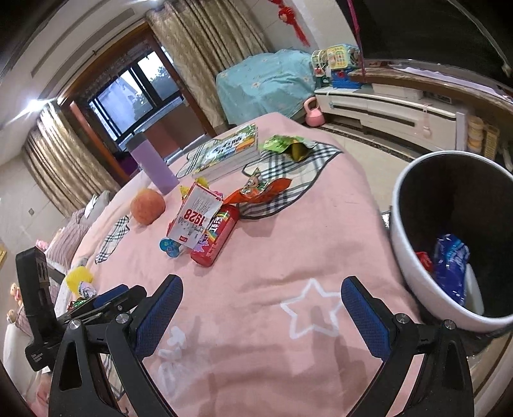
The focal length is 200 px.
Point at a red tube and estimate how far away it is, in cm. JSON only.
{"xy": [216, 239], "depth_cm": 24.4}
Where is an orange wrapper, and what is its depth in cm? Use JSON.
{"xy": [260, 189], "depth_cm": 25.7}
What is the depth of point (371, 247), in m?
0.15
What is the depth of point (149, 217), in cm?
42.2
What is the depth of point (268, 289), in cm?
18.5
